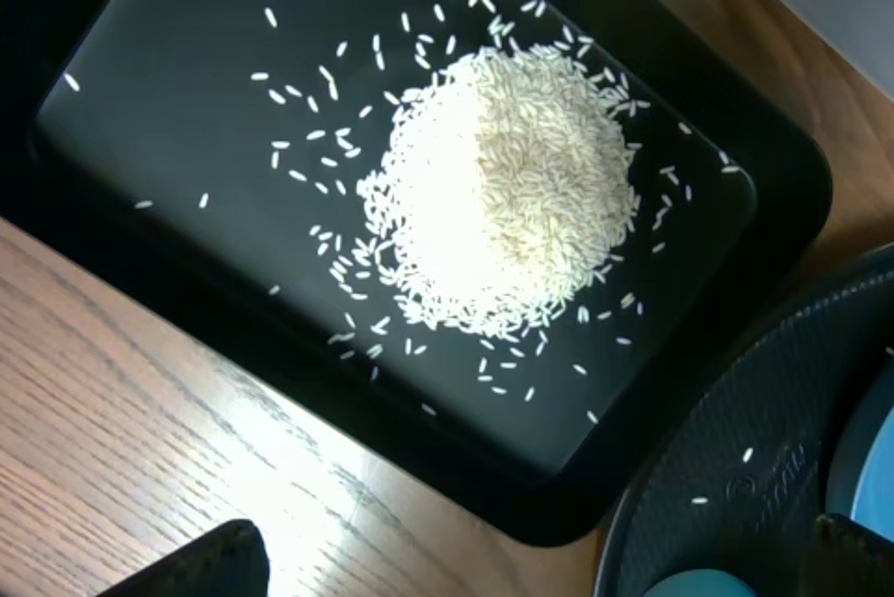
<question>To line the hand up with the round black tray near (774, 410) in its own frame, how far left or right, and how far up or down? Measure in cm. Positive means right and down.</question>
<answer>(10.9, 7.9)</answer>
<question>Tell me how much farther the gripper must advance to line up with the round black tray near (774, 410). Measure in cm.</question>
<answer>16.2</answer>
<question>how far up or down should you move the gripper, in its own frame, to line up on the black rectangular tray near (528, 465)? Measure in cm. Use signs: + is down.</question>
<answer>9.6</answer>
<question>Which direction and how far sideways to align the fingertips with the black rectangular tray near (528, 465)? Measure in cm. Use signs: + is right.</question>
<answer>-0.3</answer>
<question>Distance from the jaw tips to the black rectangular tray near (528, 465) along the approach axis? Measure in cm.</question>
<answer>14.3</answer>
